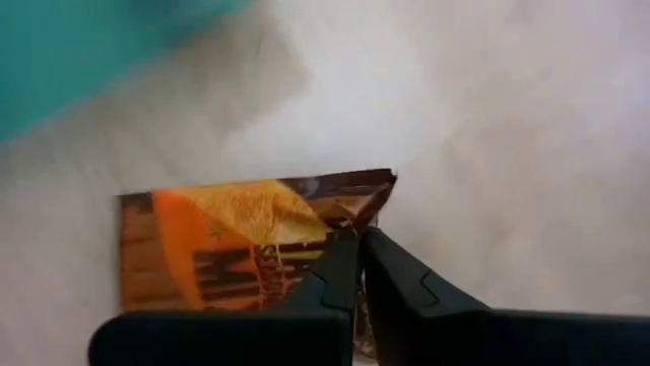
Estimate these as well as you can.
### Figure out the depth difference between pixel (358,120) and the closer orange-red printed packet at (229,244)
Use m. A rough figure will do.
0.03

### Determine whether pixel (506,62) or pixel (359,221) is closer to the camera.
pixel (359,221)

### Estimate the camera's range to pixel (173,172). Use m. A rough figure will do.
0.14

### Along the viewing direction, how far away is pixel (626,179) (m)? A rough figure will do.
0.15

### How far apart are pixel (506,62) and the orange-red printed packet at (229,244) in real space, point to point (m)? A rough figure will do.
0.14

### What's the range from the camera to pixel (52,142) (m)? A rough figure will do.
0.14

### I want to know how far pixel (358,120) is from pixel (587,79). Use m. A rough figure will do.
0.11

### I need the actual distance from pixel (173,172) to pixel (626,179), not the on-screen one. Use m. A rough figure will do.
0.20

